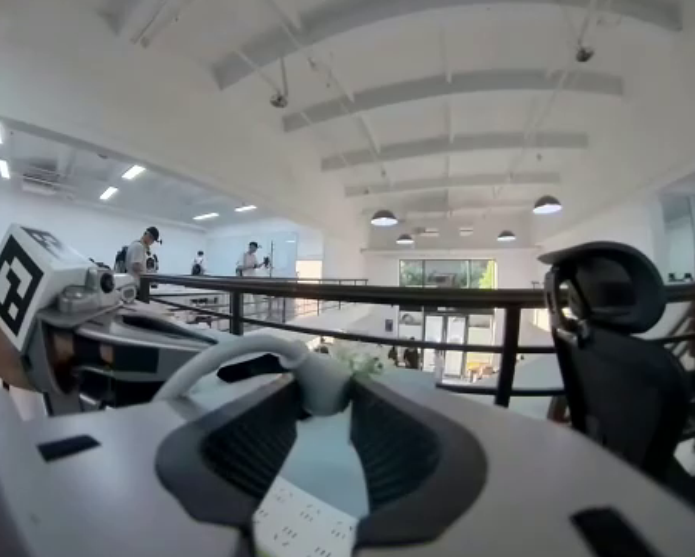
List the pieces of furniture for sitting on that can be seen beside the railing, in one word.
chair
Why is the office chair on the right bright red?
The office chair on the right is black, not bright red.
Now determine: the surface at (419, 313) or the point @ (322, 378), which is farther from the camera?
The surface at (419, 313).
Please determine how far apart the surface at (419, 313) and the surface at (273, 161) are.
6.01 meters.
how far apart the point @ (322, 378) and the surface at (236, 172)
3.59 meters.
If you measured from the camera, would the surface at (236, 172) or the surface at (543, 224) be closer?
The surface at (236, 172).
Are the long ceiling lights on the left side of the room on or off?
switched on
